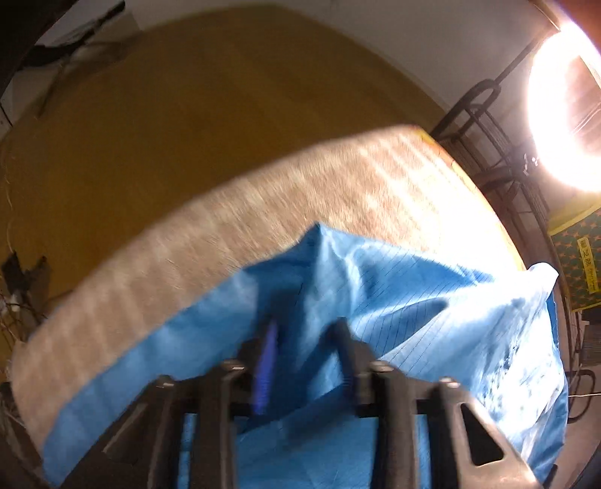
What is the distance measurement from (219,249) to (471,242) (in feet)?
0.77

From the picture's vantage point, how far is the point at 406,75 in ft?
2.92

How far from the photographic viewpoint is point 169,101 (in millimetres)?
542

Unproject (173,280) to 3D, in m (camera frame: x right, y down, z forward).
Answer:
(-0.082, 0.013, 0.132)

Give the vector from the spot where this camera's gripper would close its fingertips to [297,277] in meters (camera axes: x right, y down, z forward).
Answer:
(-0.003, -0.027, 0.001)

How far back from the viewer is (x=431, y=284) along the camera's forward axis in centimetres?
13.8

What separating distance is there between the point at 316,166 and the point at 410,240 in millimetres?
98

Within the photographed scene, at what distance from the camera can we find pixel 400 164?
0.20 m

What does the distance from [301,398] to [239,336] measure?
46 mm

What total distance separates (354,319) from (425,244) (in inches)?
4.18

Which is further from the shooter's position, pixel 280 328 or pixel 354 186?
pixel 354 186

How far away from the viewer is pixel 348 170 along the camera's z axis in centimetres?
18.5

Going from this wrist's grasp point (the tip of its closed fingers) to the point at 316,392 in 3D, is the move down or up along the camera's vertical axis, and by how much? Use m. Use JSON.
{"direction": "down", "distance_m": 0.030}

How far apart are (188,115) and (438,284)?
746 millimetres

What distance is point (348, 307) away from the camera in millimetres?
122

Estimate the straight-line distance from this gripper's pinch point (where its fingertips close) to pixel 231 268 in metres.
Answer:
0.06

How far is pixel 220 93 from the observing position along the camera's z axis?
58.7cm

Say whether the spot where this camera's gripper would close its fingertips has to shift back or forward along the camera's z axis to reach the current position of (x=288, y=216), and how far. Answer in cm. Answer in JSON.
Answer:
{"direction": "forward", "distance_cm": 3.1}

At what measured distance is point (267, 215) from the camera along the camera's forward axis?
0.16 metres

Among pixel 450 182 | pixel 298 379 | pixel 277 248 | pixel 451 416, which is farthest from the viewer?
pixel 450 182

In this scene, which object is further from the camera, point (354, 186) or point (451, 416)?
point (354, 186)

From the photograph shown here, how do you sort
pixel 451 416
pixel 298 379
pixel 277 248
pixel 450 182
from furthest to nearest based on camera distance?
pixel 450 182
pixel 277 248
pixel 298 379
pixel 451 416

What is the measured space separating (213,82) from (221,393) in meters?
0.90

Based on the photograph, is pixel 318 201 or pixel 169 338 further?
pixel 318 201

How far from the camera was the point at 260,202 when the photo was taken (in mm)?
159

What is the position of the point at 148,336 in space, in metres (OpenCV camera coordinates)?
(-0.093, 0.047, 0.113)

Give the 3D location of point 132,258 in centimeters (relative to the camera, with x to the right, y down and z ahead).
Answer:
(-11.7, -0.1, 12.9)
